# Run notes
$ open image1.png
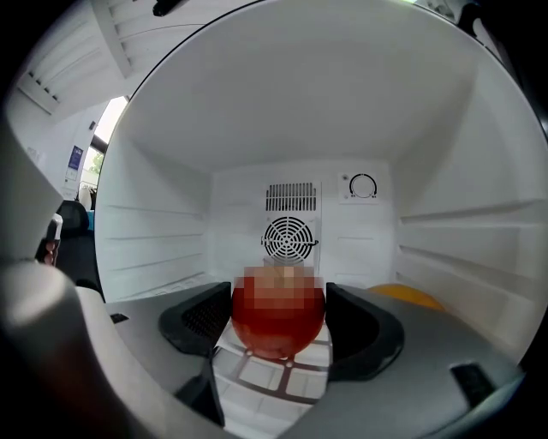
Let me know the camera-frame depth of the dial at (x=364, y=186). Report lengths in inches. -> About 7.0 inches.
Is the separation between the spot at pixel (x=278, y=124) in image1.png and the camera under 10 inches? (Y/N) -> Y
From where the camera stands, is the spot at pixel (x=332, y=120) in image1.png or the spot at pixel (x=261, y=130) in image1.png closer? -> The spot at pixel (x=332, y=120) in image1.png is closest.
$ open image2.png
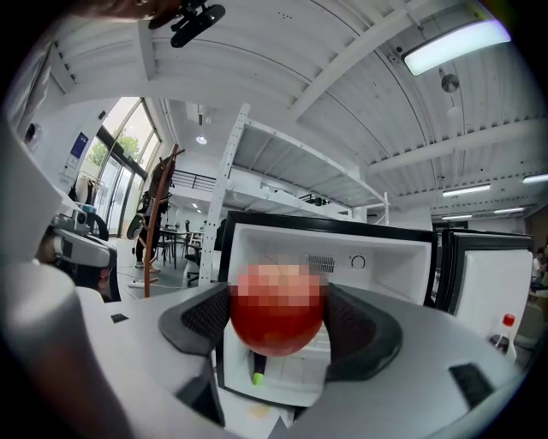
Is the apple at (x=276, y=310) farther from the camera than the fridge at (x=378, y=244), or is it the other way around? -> The fridge, I'd say.
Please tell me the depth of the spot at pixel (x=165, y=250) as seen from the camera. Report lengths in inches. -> Looks like 103.4 inches.
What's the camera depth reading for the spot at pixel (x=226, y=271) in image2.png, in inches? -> 8.6 inches or so.
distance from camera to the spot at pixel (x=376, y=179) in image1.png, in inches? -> 6.7 inches or so.
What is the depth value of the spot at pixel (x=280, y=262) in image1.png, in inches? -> The camera is 8.2 inches from the spot at pixel (x=280, y=262) in image1.png.
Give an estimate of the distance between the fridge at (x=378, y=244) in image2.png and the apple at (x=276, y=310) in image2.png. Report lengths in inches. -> My estimate is 8.5 inches.
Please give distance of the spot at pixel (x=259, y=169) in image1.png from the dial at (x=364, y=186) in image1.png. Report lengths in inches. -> Close to 7.3 inches.
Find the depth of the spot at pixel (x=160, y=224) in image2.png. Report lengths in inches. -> 70.8 inches from the camera.
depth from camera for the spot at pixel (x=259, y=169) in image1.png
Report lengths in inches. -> The spot at pixel (x=259, y=169) in image1.png sits about 9.3 inches away.
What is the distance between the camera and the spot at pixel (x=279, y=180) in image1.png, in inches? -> I'd say 8.8 inches.
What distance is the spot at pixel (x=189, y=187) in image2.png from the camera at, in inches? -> Roughly 213.9 inches.
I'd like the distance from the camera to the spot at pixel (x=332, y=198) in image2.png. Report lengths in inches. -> The spot at pixel (x=332, y=198) in image2.png sits about 65.9 inches away.
